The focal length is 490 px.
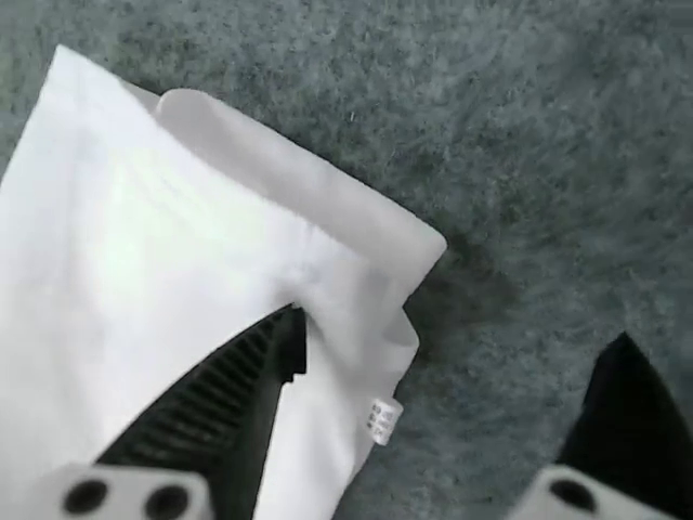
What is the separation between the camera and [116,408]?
0.176 m

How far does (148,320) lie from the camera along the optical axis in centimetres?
16.9

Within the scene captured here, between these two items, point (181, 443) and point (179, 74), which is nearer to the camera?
point (181, 443)

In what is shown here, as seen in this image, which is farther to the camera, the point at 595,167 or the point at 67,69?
the point at 67,69

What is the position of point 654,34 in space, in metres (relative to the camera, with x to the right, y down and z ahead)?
(0.086, -0.060, 0.135)

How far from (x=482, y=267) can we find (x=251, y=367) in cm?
7.9

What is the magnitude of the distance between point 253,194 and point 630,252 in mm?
110

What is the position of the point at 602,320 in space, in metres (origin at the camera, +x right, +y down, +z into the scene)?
(0.076, 0.019, 0.143)

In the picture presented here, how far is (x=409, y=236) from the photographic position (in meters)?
0.144

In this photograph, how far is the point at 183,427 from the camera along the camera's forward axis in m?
0.089

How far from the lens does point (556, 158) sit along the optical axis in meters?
0.143

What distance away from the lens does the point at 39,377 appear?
0.629ft

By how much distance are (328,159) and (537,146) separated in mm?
64

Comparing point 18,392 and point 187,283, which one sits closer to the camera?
point 187,283

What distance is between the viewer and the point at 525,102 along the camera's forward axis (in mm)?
145

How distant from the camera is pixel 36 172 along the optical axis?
17.9 centimetres

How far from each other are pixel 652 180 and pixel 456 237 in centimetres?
5.5
